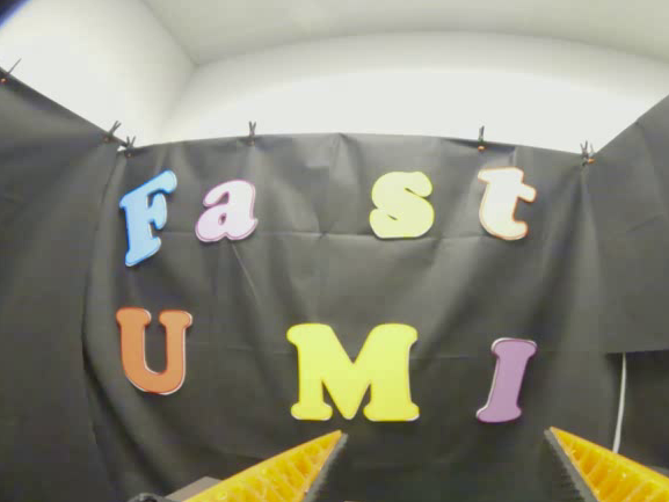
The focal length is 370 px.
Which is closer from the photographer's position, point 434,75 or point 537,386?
point 537,386

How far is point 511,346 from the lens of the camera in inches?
21.81

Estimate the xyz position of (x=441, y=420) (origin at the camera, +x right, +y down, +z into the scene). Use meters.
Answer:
(0.163, 0.323, 0.544)

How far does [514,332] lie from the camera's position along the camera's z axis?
0.560 meters

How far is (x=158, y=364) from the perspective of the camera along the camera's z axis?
2.234ft

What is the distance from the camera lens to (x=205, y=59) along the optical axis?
99.5cm

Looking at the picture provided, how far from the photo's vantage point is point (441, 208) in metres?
0.645

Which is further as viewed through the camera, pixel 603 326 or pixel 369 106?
pixel 369 106

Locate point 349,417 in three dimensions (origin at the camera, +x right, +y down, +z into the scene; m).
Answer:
(0.010, 0.318, 0.573)

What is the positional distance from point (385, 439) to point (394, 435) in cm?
1.9

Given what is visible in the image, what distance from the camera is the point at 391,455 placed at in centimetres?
54.6

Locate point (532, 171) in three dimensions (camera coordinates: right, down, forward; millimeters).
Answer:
(371, -191, 640)

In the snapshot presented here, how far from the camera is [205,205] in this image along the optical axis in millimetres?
749

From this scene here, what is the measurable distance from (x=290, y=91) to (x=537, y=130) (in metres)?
0.583

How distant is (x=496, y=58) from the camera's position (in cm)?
78.6

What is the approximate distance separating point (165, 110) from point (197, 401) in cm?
85.5

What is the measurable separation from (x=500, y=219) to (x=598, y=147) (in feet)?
1.115

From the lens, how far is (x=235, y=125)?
0.828m

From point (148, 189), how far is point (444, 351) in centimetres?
76.7

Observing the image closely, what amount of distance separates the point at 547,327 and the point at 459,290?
0.581 feet
